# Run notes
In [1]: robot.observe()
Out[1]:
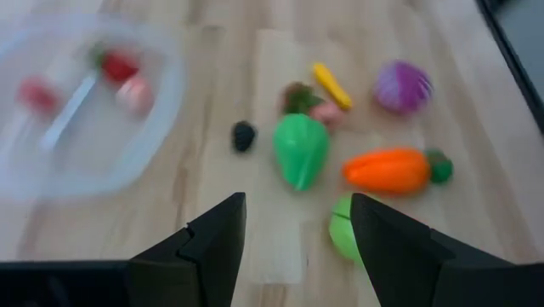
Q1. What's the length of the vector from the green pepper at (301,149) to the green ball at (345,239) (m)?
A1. 0.075

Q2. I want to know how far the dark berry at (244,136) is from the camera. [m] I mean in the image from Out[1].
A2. 0.246

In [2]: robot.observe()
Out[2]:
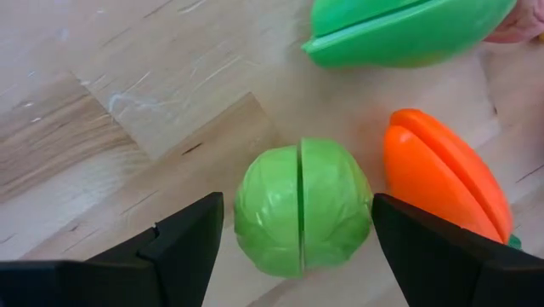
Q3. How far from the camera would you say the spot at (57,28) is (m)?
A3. 0.090

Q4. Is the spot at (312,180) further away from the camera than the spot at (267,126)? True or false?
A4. false

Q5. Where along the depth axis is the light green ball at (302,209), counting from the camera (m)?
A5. 0.087

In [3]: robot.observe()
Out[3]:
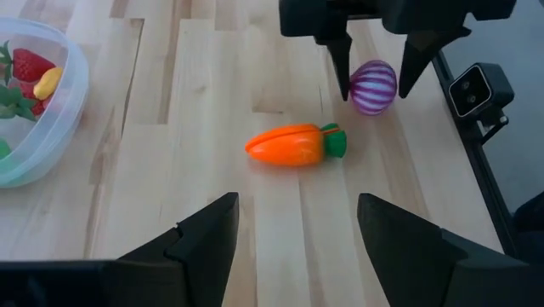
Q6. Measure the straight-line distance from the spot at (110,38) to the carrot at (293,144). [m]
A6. 0.258

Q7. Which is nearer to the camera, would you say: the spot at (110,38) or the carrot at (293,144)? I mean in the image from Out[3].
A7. carrot at (293,144)

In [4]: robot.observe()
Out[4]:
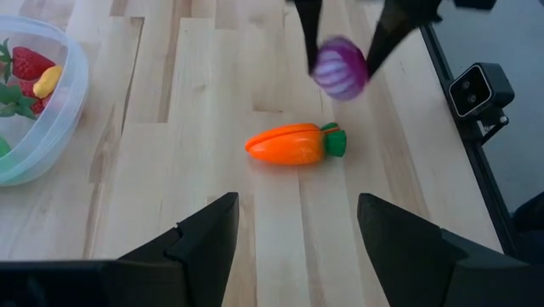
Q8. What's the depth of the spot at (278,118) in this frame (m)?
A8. 0.294

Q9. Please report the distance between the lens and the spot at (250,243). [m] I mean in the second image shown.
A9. 0.091

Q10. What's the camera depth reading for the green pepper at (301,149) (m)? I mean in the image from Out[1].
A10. 0.221

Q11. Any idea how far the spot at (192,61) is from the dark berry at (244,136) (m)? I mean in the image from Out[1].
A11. 0.120

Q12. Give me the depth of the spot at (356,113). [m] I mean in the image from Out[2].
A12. 0.118

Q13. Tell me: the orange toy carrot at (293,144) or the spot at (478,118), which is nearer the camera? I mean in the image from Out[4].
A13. orange toy carrot at (293,144)

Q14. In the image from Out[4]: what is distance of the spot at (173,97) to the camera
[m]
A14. 0.294

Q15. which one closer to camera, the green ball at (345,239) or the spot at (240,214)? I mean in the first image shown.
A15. spot at (240,214)

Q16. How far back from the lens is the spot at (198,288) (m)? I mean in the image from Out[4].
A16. 0.066

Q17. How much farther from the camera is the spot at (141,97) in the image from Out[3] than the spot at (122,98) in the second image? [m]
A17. 0.193

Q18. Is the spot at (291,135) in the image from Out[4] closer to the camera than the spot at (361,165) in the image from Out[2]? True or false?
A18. false

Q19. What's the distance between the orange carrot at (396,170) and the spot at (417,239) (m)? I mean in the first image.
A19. 0.171

